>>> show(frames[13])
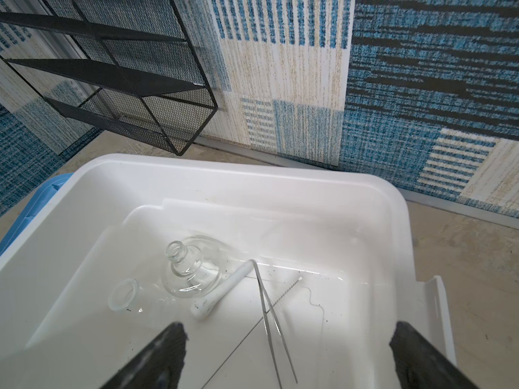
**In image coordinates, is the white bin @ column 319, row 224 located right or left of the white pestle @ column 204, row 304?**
right

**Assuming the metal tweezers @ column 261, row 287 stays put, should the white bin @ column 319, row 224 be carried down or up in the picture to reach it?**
down

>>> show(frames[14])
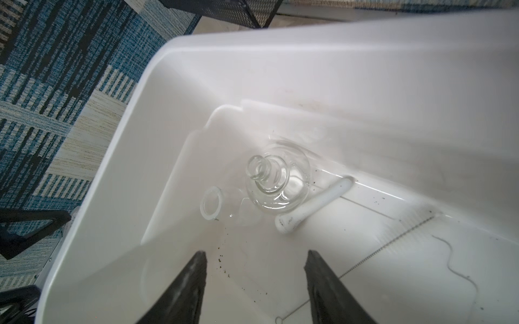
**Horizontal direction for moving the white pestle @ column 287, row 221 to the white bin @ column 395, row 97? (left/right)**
right

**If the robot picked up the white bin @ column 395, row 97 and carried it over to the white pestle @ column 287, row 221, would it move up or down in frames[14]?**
down

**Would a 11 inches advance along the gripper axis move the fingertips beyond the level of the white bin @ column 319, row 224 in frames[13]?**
yes

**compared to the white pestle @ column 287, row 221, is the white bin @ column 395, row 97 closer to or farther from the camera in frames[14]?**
closer

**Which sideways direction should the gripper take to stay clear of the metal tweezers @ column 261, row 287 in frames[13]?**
right

